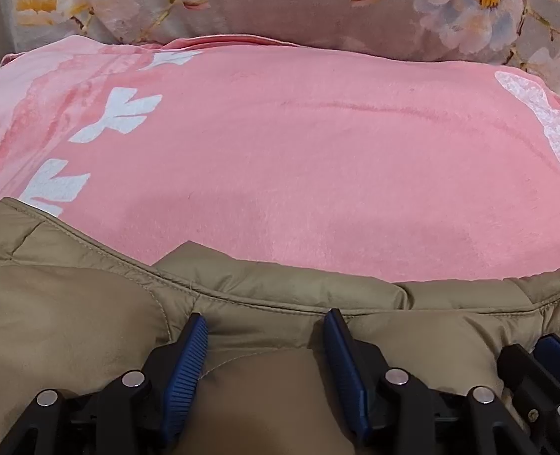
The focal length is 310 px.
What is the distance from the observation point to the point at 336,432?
75 mm

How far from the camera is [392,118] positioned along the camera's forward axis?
0.895 ft

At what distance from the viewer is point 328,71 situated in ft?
1.100

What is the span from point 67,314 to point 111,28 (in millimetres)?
558

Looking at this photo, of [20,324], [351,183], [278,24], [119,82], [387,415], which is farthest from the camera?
[278,24]

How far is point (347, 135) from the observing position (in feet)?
0.839

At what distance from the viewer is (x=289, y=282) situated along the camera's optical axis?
132 millimetres

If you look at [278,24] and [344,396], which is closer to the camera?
[344,396]

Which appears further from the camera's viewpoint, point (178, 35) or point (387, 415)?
point (178, 35)

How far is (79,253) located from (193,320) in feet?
0.250

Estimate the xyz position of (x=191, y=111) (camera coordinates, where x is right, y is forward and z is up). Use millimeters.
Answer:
(-92, 301, 124)

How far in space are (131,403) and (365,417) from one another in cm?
6.0

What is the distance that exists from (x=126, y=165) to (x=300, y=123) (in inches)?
6.34

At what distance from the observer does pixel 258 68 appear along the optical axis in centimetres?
35.2

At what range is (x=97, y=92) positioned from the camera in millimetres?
340

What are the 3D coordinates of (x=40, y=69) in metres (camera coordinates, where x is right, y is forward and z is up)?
(-0.375, 0.329, 0.262)

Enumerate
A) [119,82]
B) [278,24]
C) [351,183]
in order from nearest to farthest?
[351,183], [119,82], [278,24]

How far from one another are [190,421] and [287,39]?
0.515m

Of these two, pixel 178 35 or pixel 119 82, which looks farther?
pixel 178 35

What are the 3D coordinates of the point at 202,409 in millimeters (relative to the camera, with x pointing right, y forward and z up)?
(-25, 86, -60)

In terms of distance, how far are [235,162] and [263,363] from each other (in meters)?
0.170

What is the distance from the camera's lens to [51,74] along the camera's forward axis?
0.324 metres

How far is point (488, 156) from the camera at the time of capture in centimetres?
23.7
